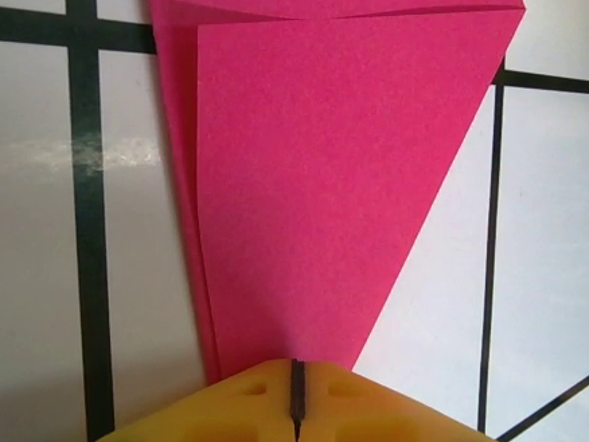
how far away is the point at (x=452, y=113) from the camera in this shot
(Unit: metres)
=> 0.117m
Looking at this photo, what's the depth of the point at (x=178, y=124), in metres?
=> 0.077m
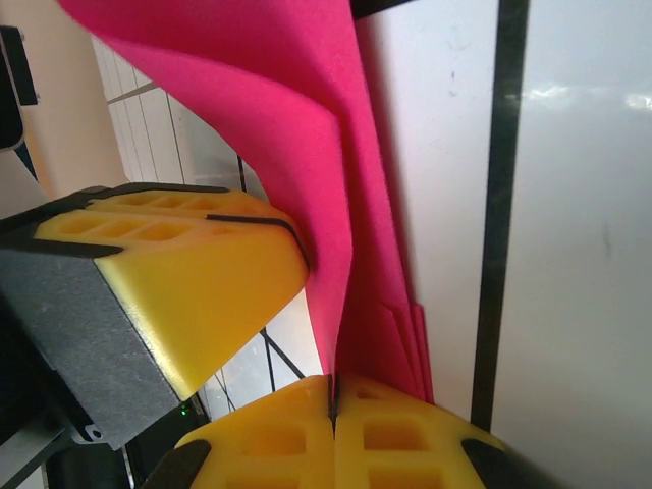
how far away is the point at (x=254, y=262) from the camera in this shot
(Unit: metres)
=> 0.087m
Looking at this photo, what's the depth of the point at (x=365, y=403), in metres?
=> 0.075m
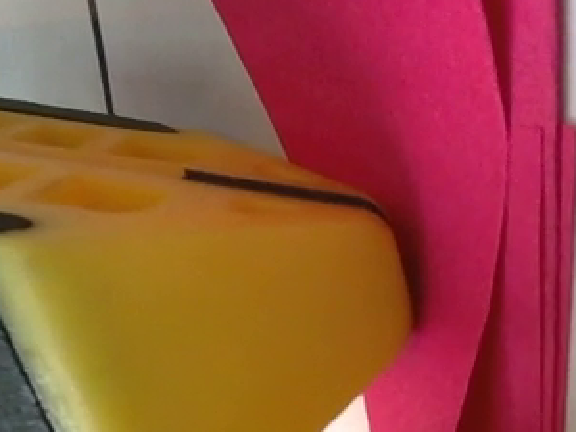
how far away is the point at (x=335, y=85) from the camera in this shot
(Unit: metres)
=> 0.086m
Looking at this photo, what's the depth of the point at (x=246, y=27), in metres?
=> 0.097m
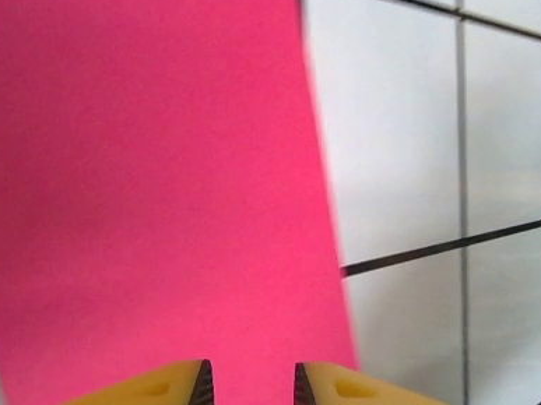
how far away is the point at (x=125, y=328) from the camera in this shot
(Unit: metres)
=> 0.137m
Looking at this photo, what's the depth of the point at (x=257, y=231), in metres?
=> 0.166m
